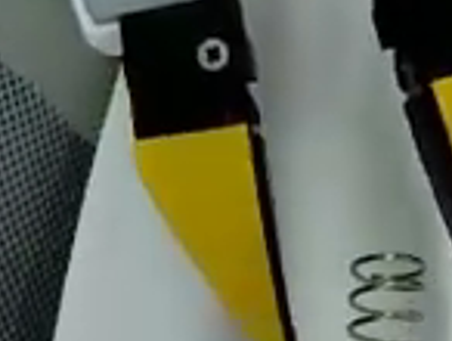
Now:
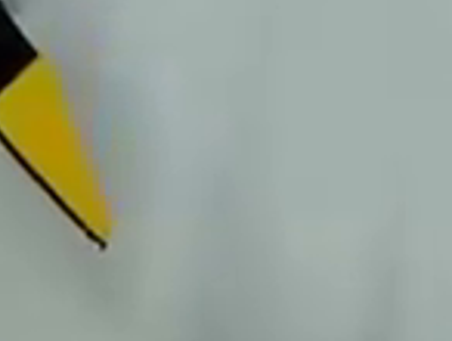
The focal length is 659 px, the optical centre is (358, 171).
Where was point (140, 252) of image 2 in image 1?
out of view
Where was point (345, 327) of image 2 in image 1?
out of view
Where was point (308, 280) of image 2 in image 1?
out of view
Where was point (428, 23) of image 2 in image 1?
out of view
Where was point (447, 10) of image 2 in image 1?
out of view
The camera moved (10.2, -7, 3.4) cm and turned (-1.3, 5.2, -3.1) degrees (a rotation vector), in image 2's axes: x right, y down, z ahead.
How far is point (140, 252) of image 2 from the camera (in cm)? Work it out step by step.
In image 1: out of view, so can't triangulate
Depth by eye ≈ 20.8 cm
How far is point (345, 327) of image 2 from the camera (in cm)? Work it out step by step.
In image 1: out of view, so can't triangulate
Depth by eye ≈ 20.3 cm
